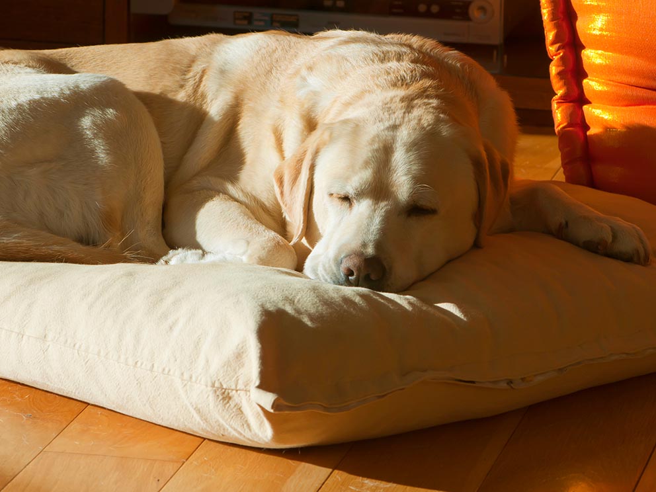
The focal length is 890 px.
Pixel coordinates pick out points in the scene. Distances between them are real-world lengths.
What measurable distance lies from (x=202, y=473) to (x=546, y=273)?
0.96 metres

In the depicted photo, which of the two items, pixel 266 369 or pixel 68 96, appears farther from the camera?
pixel 68 96

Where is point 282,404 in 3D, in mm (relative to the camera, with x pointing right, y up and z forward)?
(-86, -296, 1665)

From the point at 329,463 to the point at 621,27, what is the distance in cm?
179

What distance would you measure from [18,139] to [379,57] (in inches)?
42.0

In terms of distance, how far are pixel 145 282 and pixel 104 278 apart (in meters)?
0.12

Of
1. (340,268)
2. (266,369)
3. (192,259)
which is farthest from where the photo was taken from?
(192,259)

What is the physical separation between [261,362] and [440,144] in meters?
0.83

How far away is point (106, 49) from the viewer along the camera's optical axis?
10.1ft

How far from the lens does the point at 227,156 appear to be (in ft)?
9.17

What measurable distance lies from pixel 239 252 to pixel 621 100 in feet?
4.57

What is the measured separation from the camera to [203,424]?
1820 millimetres

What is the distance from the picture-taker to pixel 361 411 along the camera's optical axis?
5.82 feet

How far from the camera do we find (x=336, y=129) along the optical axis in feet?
7.59

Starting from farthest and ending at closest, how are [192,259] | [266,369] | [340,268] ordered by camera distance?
[192,259], [340,268], [266,369]

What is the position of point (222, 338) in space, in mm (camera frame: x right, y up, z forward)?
(-208, -182, 1762)

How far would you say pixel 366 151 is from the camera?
2.21m

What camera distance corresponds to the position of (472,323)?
75.9 inches

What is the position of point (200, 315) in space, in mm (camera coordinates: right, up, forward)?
(-263, -144, 1840)

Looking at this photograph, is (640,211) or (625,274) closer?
(625,274)

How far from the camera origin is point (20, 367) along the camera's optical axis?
80.2 inches

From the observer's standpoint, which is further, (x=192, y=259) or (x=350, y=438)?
(x=192, y=259)

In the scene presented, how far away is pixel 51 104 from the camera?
262 cm
